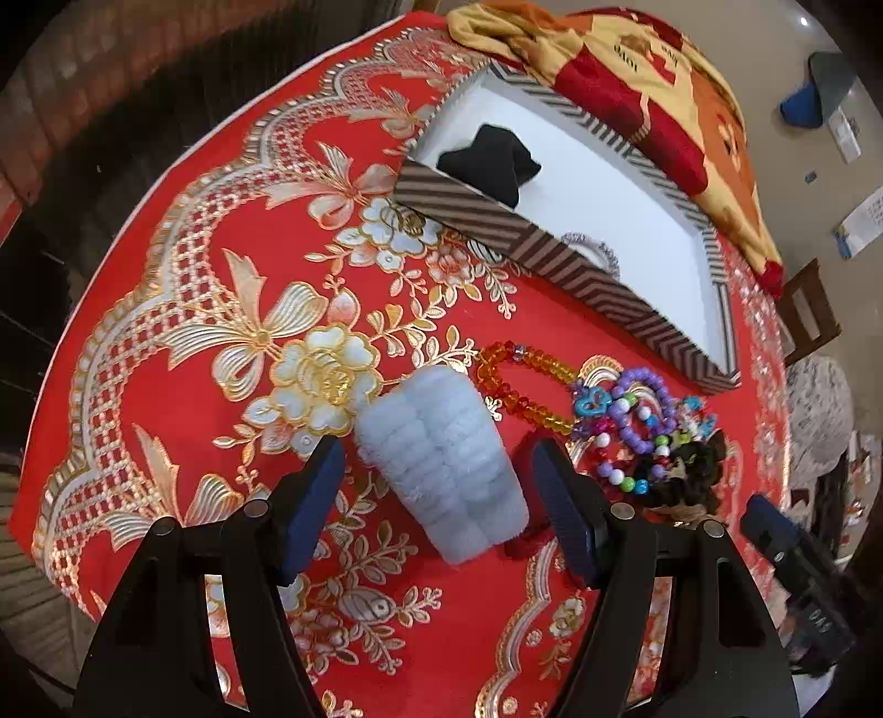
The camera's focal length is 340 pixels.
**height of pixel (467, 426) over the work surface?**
Measured up from the work surface, pixel (467, 426) is at 4.2 centimeters.

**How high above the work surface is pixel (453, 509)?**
Relative to the work surface, the height of pixel (453, 509) is 3.1 centimeters.

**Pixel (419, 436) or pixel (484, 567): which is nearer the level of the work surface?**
Of pixel (419, 436) and pixel (484, 567), pixel (484, 567) is lower.

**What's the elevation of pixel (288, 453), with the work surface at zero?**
Relative to the work surface, the height of pixel (288, 453) is 0.0 centimeters.

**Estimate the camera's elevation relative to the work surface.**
The lens's height over the work surface is 15.7 centimeters.

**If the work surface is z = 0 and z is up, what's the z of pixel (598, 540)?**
Measured up from the work surface, pixel (598, 540) is at 9.6 centimeters.

